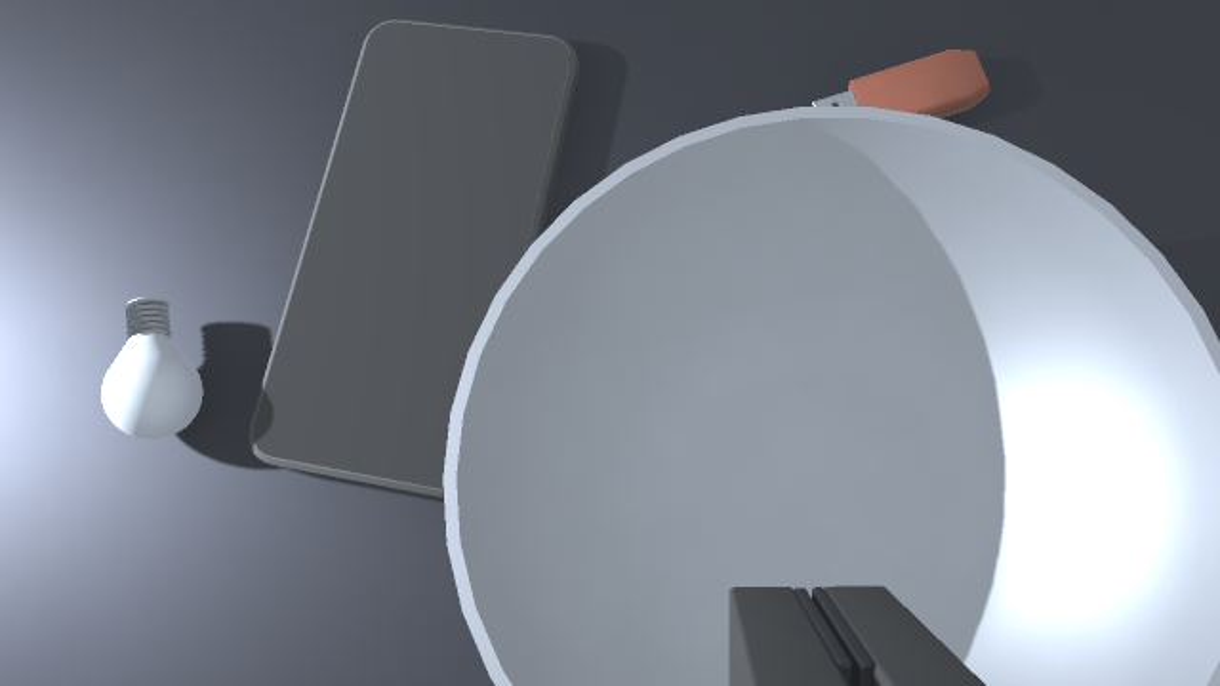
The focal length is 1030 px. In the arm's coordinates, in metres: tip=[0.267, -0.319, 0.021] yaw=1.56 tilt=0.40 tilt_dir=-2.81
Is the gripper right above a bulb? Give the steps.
Bulb: pixel (151, 376)
Where the gripper would land: (784, 660)
Gap right in the image ≈ -0.167 m
Gap up in the image ≈ 0.076 m
Image right, in the arm's axes = (cos(yaw), sin(yaw)) = (cos(1.56), sin(1.56)) = (0.011, 1.000)
Image up, in the arm's axes = (-sin(yaw), cos(yaw)) = (-1.000, 0.011)
Move = gap right × image right + gap up × image up = -0.167 × (0.011, 1.000) + 0.076 × (-1.000, 0.011) = (-0.078, -0.166) m
New position = tip + move = (0.267, -0.319) + (-0.078, -0.166) = (0.189, -0.485) m
Distance to move = √((-0.078)² + (-0.166)²) = 0.183 m
Lined up (within 0.02 m)? 0.183 ≥ 0.02, so no
